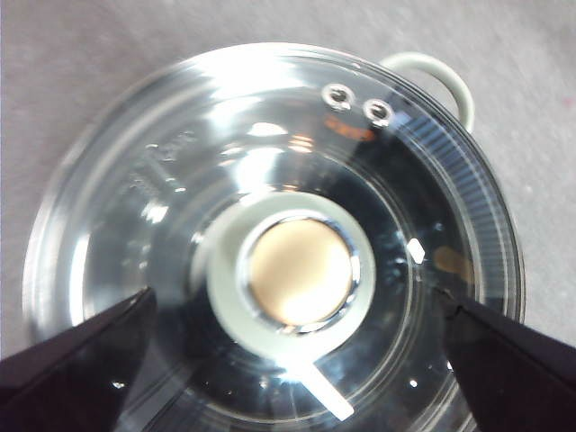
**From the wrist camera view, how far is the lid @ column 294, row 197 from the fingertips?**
about 5.0 cm

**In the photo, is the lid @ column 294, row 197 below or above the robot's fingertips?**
above

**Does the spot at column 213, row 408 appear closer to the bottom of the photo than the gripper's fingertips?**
yes

